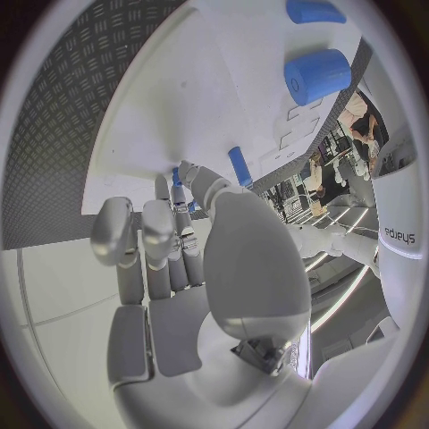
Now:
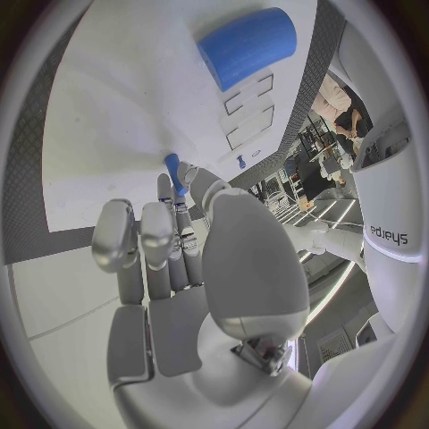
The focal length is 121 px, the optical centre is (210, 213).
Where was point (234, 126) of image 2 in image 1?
[289, 130]
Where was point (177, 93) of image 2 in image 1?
[260, 92]
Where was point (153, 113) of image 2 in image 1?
[236, 103]
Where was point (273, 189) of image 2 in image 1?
[287, 191]
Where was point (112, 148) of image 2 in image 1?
[188, 126]
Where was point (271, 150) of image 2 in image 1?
[301, 152]
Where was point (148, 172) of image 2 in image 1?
[206, 159]
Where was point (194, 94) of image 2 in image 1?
[270, 97]
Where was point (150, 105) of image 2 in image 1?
[238, 96]
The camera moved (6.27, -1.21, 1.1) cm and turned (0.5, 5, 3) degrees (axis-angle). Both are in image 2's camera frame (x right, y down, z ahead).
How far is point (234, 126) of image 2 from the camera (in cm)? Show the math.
Match in image 1: (289, 130)
Lens distortion: too large to triangulate
Estimated depth ~ 13.3 cm
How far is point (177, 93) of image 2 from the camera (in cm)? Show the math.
Match in image 1: (260, 92)
Lens distortion: too large to triangulate
Estimated depth ~ 8.0 cm
